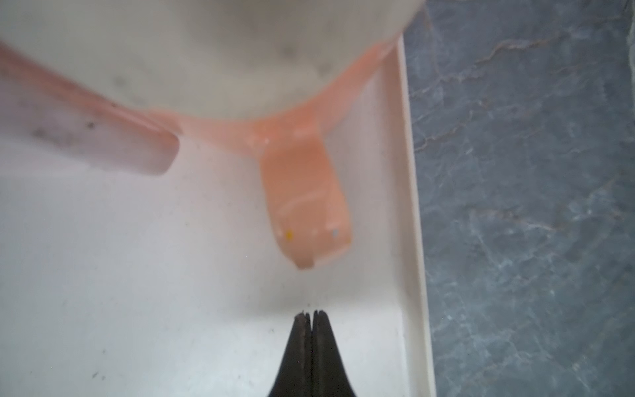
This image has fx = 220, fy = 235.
**In order to align with the tray near (153, 291), should the arm translate left or right?**
Left.

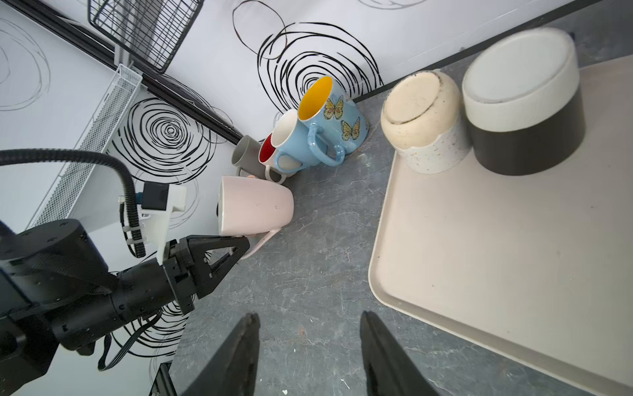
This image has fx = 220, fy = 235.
**In order to align with the pink mug near (256, 204), should the arm translate left or right?**
Left.

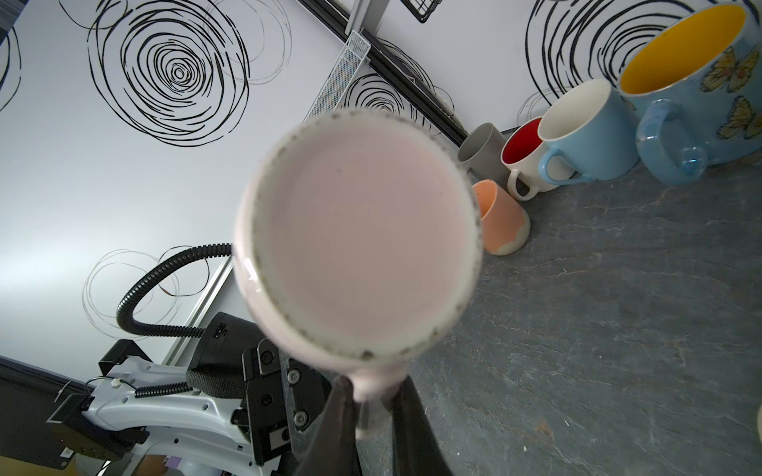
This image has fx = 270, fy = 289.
**In order to align with the handle near (681, 169), should the arm translate left or right?**
Right.

